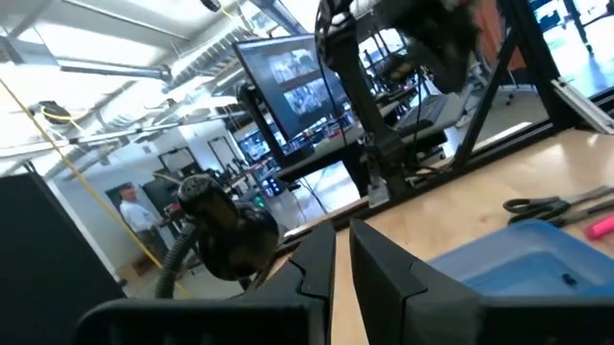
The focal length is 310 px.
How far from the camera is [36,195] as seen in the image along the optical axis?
209.1 centimetres

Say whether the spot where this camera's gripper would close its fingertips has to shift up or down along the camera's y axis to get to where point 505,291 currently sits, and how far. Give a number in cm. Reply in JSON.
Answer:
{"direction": "down", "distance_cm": 11.3}

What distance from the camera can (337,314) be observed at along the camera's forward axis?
47.8cm

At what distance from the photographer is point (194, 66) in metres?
4.740

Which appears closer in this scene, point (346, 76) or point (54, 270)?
point (346, 76)

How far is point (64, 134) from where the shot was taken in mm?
4614

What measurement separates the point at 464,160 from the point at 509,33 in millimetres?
273

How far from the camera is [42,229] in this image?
2.048m

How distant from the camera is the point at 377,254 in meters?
0.078

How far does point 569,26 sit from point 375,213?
195.83 inches

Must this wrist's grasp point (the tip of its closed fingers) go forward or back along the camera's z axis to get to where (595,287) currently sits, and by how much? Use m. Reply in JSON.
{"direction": "forward", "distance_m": 0.184}

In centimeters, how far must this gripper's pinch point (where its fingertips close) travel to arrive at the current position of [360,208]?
71.7

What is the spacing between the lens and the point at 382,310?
73 mm

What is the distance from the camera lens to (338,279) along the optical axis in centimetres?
57.6

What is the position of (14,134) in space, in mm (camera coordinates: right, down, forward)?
(-3795, -537, 3964)

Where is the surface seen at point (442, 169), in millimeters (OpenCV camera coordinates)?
(319, -17, 742)

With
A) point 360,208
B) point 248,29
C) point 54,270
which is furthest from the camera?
point 248,29

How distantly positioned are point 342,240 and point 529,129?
19.46 inches

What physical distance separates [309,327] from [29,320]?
100.93 inches

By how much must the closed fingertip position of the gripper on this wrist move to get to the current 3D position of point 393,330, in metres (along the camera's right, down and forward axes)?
(0.008, 0.014, -0.044)

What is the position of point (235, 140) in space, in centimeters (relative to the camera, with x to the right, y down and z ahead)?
(-129.0, -62.7, 543.1)

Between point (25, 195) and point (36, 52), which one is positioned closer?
point (25, 195)

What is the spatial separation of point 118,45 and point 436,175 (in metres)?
4.630

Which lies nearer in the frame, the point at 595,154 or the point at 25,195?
the point at 595,154

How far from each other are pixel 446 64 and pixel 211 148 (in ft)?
17.616

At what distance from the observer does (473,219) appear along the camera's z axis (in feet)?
1.707

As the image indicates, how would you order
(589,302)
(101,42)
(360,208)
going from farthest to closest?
(101,42), (360,208), (589,302)
